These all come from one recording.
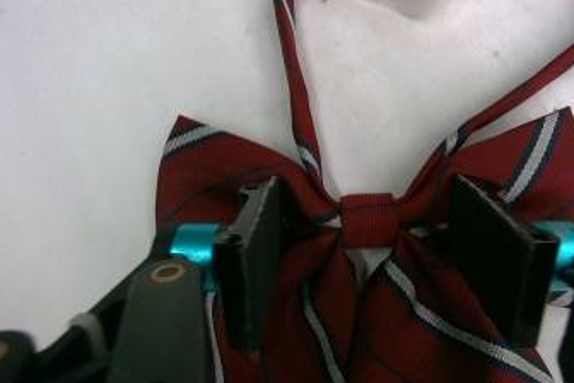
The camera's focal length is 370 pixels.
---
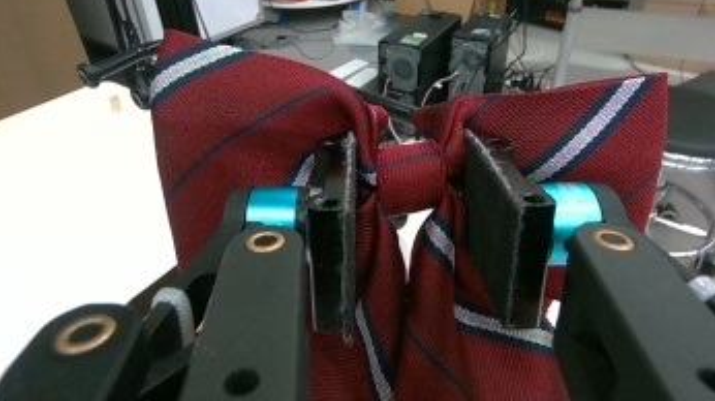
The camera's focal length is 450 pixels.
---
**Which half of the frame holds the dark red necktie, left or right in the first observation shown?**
right

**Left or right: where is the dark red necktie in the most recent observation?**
left

